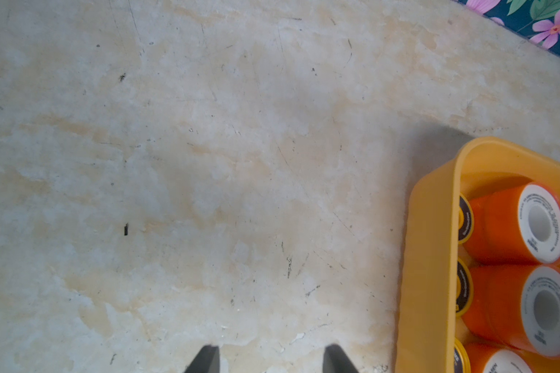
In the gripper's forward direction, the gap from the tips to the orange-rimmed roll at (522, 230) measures 12 centimeters.
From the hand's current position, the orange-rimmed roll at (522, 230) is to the right.
